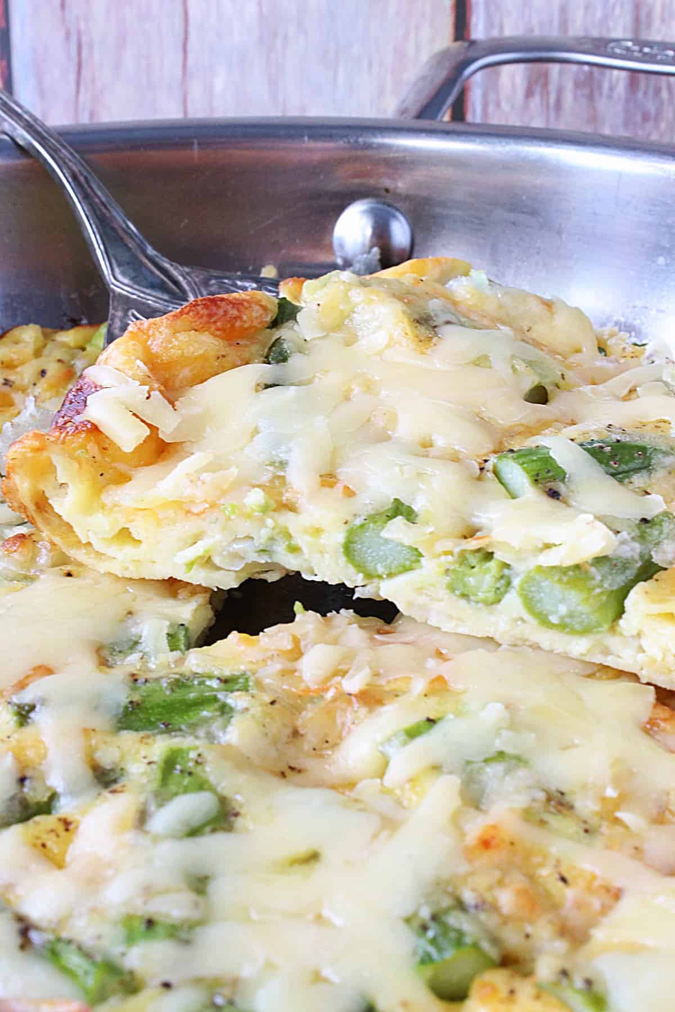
Input: For this image, determine the depth of the metal rivet on pan. In inches, please. A rough figure will do.
Output: 16
Input: How far does the camera sit from pixel (x=619, y=577)? In inches, please. A rough figure will do.
Output: 10
Input: Work out how far pixel (x=576, y=840) is from the camera's viewpoint. In inches, please. A rough figure will do.
Output: 9
Input: distance from camera to pixel (x=390, y=565)? In inches, please. A rough figure will do.
Output: 11
Input: How far is pixel (x=102, y=551) from where the picture was taken? In inches, please. A rough figure will do.
Output: 11
Input: Between pixel (x=576, y=840) and the metal rivet on pan @ (x=372, y=236), how far is it? In inches, please. A rough figure will do.
Output: 8
